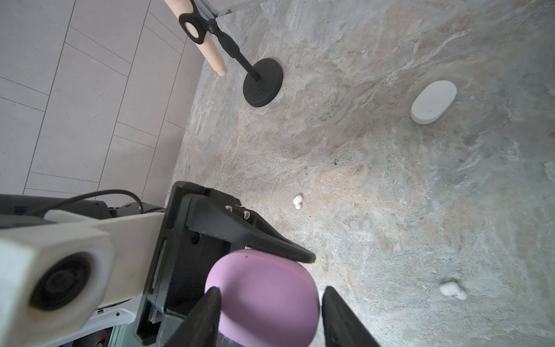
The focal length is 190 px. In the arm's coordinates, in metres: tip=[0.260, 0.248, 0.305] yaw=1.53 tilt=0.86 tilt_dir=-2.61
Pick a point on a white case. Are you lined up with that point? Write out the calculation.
White case: pixel (434, 102)
Going straight down, the gripper lands at: (269, 295)
Gap right in the image ~ 0.128 m
Gap up in the image ~ 0.210 m
Image right, in the arm's axes = (cos(yaw), sin(yaw)) = (cos(1.53), sin(1.53)) = (0.041, 0.999)
Image up, in the arm's axes = (-sin(yaw), cos(yaw)) = (-0.999, 0.041)
Move = gap right * image right + gap up * image up = 0.128 * (0.041, 0.999) + 0.210 * (-0.999, 0.041) = (-0.205, 0.136) m
Goal = tip + move = (0.260, 0.248) + (-0.205, 0.136) = (0.055, 0.384) m
Length of the move = sqrt((-0.205)**2 + 0.136**2) = 0.246 m
Lined up (within 0.02 m)? 0.246 >= 0.02, so no
